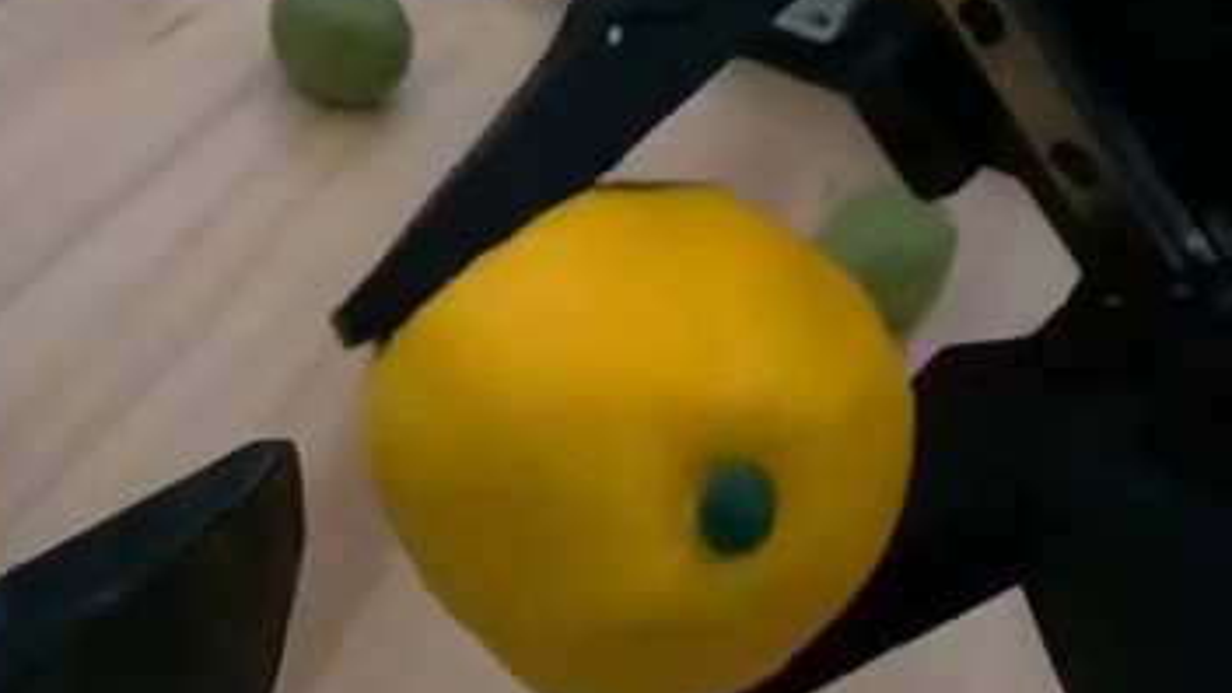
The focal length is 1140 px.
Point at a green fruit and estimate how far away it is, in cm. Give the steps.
Location: (337, 15)
Endpoints: (271, 38), (411, 38)
Size in pixels = 411 - 271 = 140 px
Real size ≈ 5.2 cm
Distance = focal length · real size / size in pixels = 1140 · 5.2 / 140 = 42.3 cm
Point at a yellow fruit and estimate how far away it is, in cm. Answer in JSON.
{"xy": [642, 421], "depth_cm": 9.1}
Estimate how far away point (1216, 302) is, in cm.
12.3
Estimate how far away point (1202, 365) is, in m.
0.117
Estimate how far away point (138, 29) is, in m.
0.448
